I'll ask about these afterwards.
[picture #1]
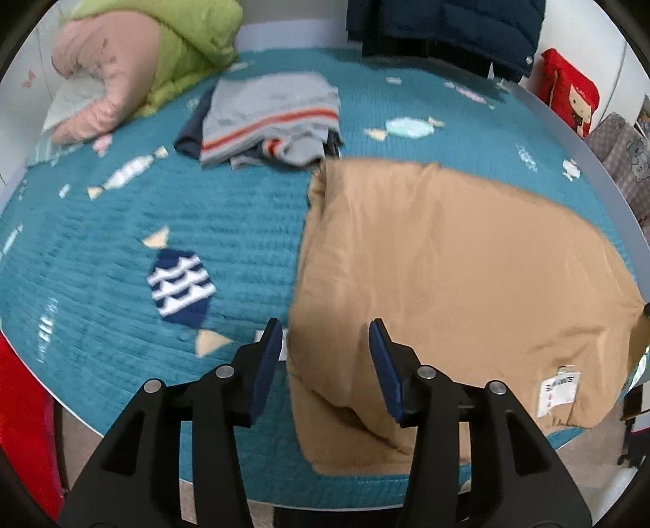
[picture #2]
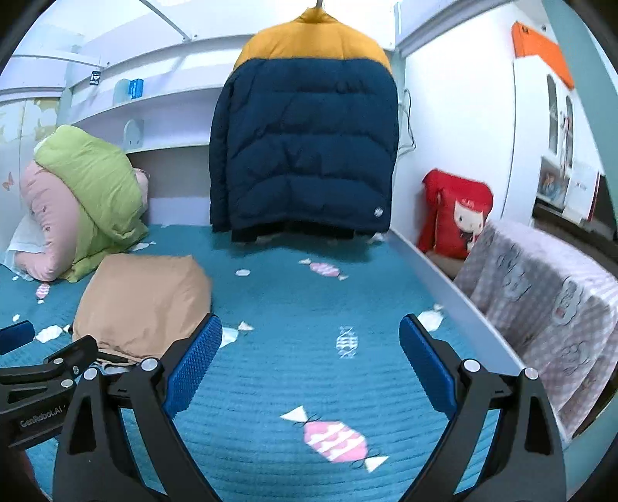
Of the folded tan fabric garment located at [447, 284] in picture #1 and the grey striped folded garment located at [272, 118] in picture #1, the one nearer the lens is the folded tan fabric garment.
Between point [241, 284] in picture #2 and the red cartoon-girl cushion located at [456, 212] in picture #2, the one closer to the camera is point [241, 284] in picture #2.
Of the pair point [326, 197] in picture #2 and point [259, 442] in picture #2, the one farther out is point [326, 197] in picture #2.
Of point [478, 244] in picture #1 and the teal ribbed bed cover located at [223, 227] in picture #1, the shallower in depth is point [478, 244] in picture #1.
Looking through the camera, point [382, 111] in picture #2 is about 566 mm away.
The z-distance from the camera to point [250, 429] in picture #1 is 148 mm.
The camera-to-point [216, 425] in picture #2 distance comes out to 275 mm.
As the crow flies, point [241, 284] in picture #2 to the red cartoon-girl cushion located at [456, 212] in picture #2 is 952 mm.
